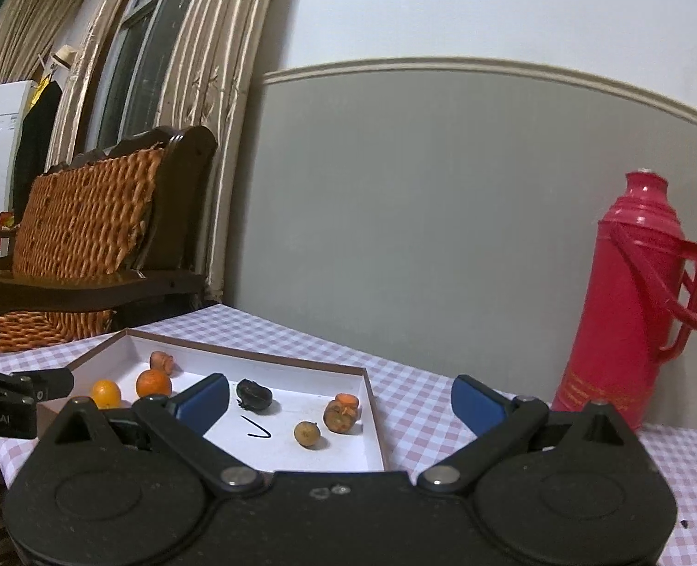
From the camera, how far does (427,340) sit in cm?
57.8

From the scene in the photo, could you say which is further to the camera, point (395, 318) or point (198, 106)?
point (198, 106)

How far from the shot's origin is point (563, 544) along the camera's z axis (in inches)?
1.25

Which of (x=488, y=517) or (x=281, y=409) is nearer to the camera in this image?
(x=488, y=517)

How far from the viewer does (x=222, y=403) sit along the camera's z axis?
0.113 metres

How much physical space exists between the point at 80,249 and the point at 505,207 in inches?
38.51

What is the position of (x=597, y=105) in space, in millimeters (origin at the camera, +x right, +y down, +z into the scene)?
(418, -301, 402)

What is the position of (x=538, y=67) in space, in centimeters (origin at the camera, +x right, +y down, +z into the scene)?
(33.1, -37.8, 44.1)

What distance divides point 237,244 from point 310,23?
57.8cm

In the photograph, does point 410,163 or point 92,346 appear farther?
point 410,163

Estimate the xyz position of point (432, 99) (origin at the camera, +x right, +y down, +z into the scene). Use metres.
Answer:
(0.150, -0.328, 0.535)

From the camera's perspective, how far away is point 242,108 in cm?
67.9

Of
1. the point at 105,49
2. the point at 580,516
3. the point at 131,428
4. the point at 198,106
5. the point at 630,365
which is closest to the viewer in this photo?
the point at 580,516

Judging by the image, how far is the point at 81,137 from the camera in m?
1.237

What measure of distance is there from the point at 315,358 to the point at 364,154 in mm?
373

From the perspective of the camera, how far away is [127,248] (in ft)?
1.984

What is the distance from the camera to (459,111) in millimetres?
516

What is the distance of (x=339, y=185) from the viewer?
63.1cm

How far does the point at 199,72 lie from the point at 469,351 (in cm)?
87.4

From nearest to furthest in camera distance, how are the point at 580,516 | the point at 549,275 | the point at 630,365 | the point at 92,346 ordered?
1. the point at 580,516
2. the point at 630,365
3. the point at 92,346
4. the point at 549,275

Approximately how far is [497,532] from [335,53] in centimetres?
81.0

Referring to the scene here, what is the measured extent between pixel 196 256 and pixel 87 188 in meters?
0.492

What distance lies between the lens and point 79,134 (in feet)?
3.990
